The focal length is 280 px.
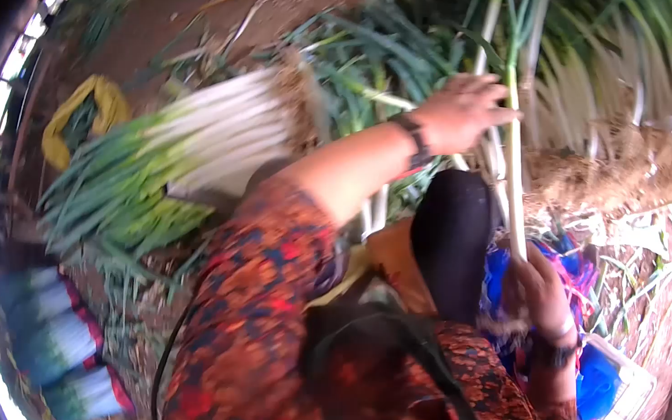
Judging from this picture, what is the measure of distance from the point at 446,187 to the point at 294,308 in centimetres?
25.3

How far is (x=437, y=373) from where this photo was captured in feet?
0.635

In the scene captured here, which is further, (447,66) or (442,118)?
(447,66)

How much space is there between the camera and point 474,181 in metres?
0.333

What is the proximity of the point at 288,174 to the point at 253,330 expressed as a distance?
14.6 cm

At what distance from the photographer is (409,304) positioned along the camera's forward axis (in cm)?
37.1

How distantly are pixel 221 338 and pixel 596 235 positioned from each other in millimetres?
991

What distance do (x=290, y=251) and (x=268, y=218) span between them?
3.2 centimetres

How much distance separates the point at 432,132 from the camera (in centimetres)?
29.0

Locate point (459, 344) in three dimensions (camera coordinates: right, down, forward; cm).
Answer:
(13.3, 15.0, 26.2)

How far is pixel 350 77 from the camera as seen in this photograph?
841 millimetres

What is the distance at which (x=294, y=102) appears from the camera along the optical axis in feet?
1.691

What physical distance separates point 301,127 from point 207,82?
0.771m

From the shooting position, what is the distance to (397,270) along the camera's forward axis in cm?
41.9

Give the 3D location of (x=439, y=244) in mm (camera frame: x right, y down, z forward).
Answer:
(136, 45, 350)

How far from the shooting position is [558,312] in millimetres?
243

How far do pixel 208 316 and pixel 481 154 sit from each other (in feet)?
2.599

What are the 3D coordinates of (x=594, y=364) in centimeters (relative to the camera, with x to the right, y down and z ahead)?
(71.6, 43.6, 43.6)

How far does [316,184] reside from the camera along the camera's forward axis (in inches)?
9.85
